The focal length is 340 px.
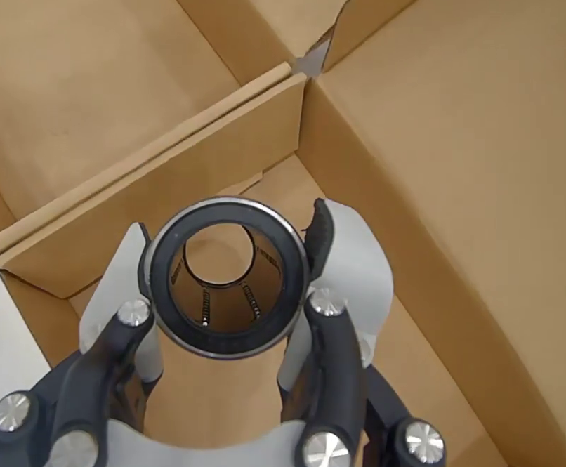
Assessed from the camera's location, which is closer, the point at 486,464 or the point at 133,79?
the point at 133,79

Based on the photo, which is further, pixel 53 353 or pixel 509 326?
pixel 509 326

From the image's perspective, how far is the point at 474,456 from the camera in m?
0.264

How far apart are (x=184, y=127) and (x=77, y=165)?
0.107 metres

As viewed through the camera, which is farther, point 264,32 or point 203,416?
point 203,416

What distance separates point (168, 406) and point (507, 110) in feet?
0.867

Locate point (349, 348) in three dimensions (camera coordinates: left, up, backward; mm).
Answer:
(-15, -26, -81)

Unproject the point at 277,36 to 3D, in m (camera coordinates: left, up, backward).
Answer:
(0.004, 0.119, -0.200)

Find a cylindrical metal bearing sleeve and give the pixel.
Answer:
(227, 279)

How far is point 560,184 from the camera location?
0.590ft

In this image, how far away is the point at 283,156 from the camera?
0.800 feet

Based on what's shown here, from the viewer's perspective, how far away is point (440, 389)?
0.869 ft

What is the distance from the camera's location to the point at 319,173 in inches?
9.77

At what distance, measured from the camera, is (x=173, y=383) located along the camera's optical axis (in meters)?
0.224

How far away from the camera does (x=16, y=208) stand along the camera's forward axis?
21.1 centimetres

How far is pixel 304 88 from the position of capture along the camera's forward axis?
0.681ft

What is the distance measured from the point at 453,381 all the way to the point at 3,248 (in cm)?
31.0

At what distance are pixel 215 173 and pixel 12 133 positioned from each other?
16.6 centimetres
